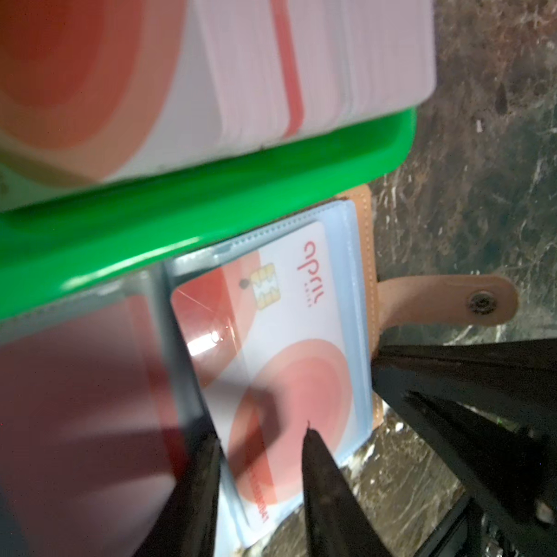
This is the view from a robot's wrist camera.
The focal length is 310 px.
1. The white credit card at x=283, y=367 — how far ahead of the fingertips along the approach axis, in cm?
About 1.4 cm
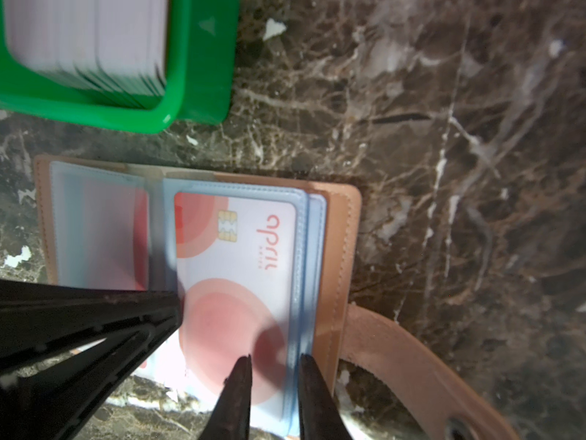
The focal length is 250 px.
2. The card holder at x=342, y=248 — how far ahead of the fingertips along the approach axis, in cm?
About 1.3 cm
